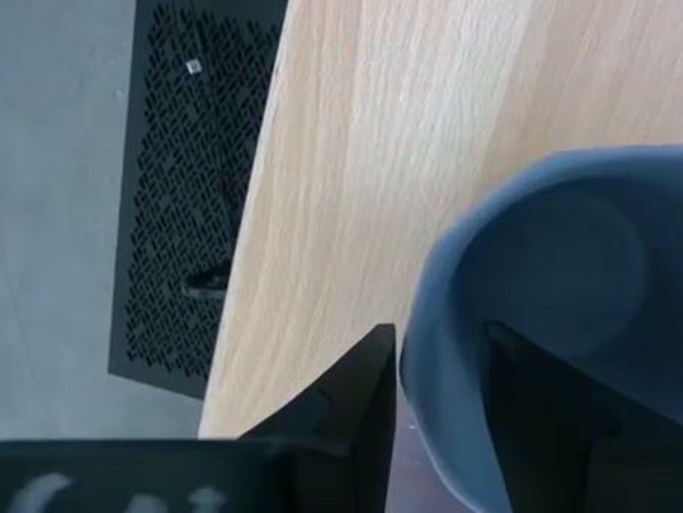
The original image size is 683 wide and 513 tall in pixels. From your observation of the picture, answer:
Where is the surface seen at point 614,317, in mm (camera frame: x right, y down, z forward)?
(97, 22, 165)

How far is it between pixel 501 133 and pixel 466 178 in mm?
21

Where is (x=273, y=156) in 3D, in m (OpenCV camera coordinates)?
(-0.027, -0.040, 0.199)

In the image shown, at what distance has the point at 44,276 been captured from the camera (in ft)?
5.024

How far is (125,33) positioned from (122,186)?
0.808m

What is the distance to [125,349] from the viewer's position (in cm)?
75.9

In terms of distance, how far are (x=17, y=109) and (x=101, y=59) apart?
306mm

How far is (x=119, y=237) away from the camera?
72.0cm

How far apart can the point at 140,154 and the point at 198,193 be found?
0.095m

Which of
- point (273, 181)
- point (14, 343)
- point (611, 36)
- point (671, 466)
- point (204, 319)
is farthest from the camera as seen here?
point (14, 343)

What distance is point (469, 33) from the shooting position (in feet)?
0.563

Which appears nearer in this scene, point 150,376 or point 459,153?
point 459,153

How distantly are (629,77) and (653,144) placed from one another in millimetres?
25

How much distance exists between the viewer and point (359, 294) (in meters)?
0.202

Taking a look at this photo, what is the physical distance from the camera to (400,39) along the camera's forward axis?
178 mm

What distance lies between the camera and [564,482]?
0.204ft

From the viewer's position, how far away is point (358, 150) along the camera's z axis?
19.0cm

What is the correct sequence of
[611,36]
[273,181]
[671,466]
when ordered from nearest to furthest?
1. [671,466]
2. [611,36]
3. [273,181]

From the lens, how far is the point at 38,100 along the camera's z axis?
141.4 centimetres

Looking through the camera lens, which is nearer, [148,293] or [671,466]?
[671,466]

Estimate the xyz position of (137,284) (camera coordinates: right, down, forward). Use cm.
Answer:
(-28.9, 4.0, 72.9)

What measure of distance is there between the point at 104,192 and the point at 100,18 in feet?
1.468
